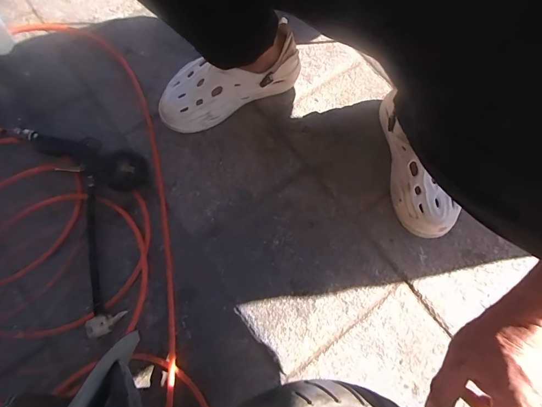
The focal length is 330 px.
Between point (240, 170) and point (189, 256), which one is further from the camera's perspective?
point (240, 170)

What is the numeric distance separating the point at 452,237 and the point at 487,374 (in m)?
0.301

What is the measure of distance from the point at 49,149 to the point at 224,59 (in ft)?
1.113

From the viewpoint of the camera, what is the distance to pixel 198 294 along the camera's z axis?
527mm

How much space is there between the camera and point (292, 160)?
0.635 meters

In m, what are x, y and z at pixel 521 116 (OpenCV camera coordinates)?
(0.232, -0.080, 0.315)

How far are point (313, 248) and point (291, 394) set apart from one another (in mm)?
252

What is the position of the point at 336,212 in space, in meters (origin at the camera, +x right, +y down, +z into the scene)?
(0.115, 0.016, 0.587)

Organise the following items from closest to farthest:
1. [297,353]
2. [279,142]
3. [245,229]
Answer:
[297,353] < [245,229] < [279,142]

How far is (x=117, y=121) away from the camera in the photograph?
2.033ft

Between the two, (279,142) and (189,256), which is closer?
(189,256)

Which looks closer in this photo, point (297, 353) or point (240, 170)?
point (297, 353)

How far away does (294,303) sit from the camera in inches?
21.11

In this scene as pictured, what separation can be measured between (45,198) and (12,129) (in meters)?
0.143

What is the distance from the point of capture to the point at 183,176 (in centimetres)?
59.3

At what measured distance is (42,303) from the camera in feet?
1.645

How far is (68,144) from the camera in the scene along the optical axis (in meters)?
0.576

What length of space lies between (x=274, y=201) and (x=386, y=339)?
0.288 m

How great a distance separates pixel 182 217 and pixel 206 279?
0.117 meters

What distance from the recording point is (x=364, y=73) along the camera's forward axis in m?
0.693

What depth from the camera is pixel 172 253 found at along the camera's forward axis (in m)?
0.545

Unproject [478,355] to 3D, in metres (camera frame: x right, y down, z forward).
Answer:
(0.205, 0.150, 0.335)

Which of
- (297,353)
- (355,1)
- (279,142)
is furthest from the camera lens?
(279,142)
